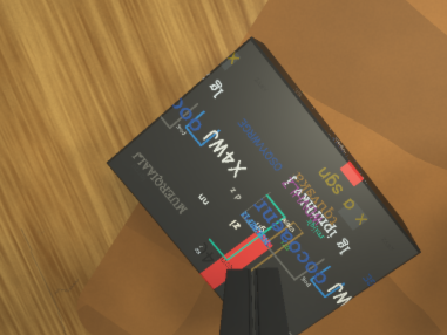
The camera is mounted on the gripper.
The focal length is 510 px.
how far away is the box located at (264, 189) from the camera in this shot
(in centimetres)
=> Around 15.3 cm.
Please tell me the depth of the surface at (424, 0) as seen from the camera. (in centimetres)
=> Around 17.0 cm.
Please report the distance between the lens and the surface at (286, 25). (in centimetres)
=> Around 18.0 cm.
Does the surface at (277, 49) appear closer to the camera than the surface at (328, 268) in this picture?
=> No.
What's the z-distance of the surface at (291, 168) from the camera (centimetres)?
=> Around 15.1 cm.
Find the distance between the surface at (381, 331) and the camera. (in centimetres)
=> Around 19.3 cm.
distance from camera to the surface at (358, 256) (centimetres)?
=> Around 15.1 cm.
